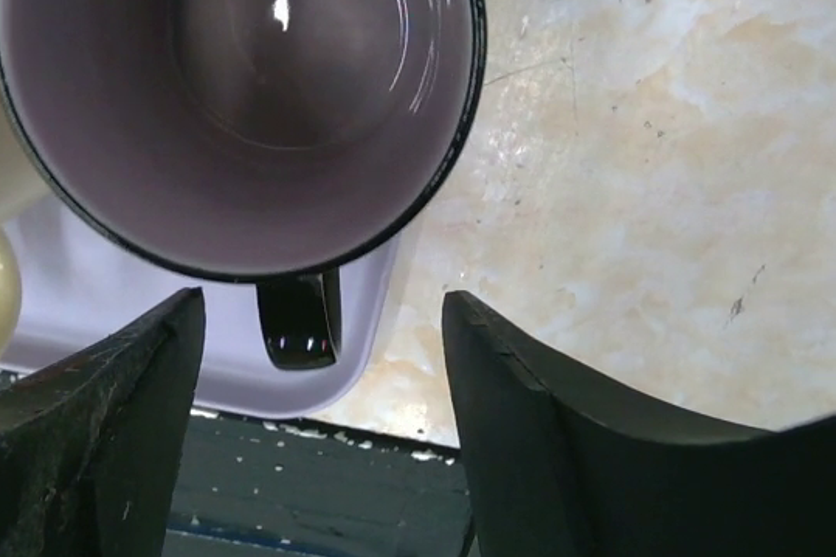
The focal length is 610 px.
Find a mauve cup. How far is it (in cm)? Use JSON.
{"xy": [238, 28], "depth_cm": 18.4}
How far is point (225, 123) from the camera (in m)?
0.194
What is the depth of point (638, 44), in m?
0.188
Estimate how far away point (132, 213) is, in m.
0.122
